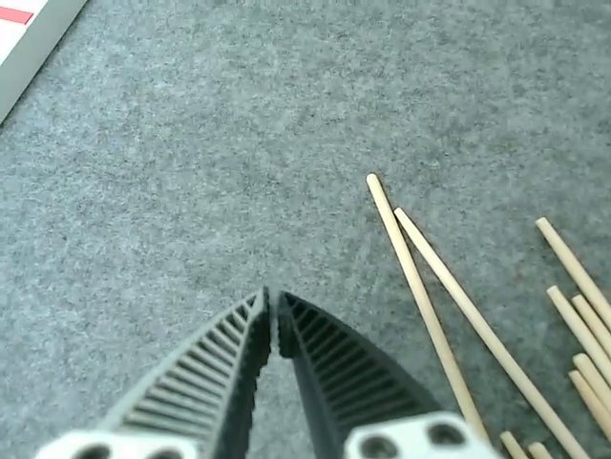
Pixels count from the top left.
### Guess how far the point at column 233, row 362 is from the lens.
~99 millimeters

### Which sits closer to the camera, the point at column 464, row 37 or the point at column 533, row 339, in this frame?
the point at column 533, row 339

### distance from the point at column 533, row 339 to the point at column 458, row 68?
~147 millimeters

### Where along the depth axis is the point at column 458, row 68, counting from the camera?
~239 millimeters

